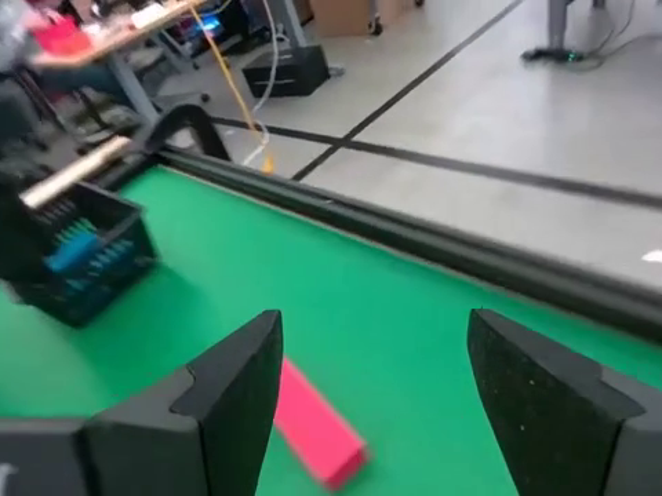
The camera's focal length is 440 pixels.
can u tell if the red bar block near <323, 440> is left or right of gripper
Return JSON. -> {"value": "left"}
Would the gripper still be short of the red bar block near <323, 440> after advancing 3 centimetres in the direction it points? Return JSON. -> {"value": true}
